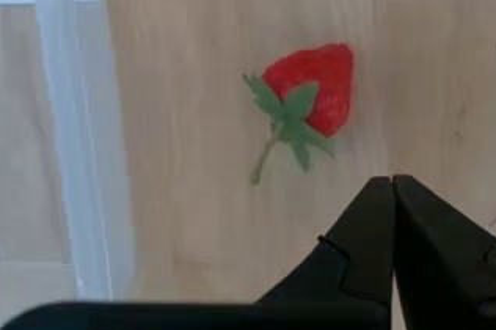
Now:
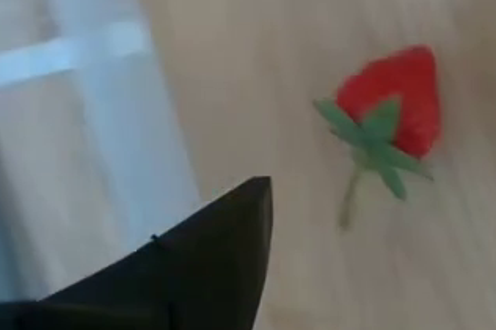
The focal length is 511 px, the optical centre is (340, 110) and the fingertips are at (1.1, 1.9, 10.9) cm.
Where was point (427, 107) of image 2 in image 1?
[340, 97]
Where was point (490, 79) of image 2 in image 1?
[395, 79]
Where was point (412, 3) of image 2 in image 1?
[342, 3]
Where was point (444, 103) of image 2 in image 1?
[354, 93]
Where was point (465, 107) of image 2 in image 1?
[371, 99]
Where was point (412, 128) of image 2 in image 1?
[324, 112]
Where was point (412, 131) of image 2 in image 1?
[324, 114]
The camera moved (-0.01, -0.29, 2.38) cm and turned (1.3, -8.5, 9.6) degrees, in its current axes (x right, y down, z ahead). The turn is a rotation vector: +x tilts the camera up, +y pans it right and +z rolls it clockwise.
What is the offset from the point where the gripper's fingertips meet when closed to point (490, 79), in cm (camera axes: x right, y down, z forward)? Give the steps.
Match in image 1: (395, 79)
Lens distortion: small
Without the rotation = (395, 79) rotated by (-1.3, 8.5, -9.6) degrees = (468, 75)
Disparity in x = 468 - 490 = -22 px
Pixels from centre = 468 - 340 = 128 px
Depth = (focal length * move right - pixels from centre * move ahead) / disparity = (511 * (-0.01) - 128 * 2.38) / (-22) = (-5.11 - 304.64) / (-22) = -309.75 / (-22) = 14.1 cm
Right of the camera = (x - centre x) * depth / focal length = (490 - 340) * 14.1 / 511 = 4.1 cm
Down from the camera = (y - centre y) * depth / focal length = (79 - 110) * 14.1 / 511 = -0.9 cm
Offset = (right, down, depth) - fingertips = (4.1, -0.9, 14.1) - (1.1, 1.9, 10.9) = (3.0, -2.8, 3.2) cm
Between the fingers? no
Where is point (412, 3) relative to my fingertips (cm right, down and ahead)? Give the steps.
Match in image 1: (342, 3)
Lens distortion: small
Without the rotation = (342, 3) rotated by (-1.3, 8.5, -9.6) degrees = (401, 9)
Disparity in x = 401 - 412 = -11 px
Pixels from centre = 401 - 340 = 61 px
Depth = (focal length * move right - pixels from centre * move ahead) / disparity = (511 * (-0.01) - 61 * 2.38) / (-11) = (-5.11 - 145.18) / (-11) = -150.29 / (-11) = 13.7 cm
Right of the camera = (x - centre x) * depth / focal length = (412 - 340) * 13.7 / 511 = 1.9 cm
Down from the camera = (y - centre y) * depth / focal length = (3 - 110) * 13.7 / 511 = -2.9 cm
Offset = (right, down, depth) - fingertips = (1.9, -2.9, 13.7) - (1.1, 1.9, 10.9) = (0.8, -4.8, 2.8) cm
Between the fingers? no
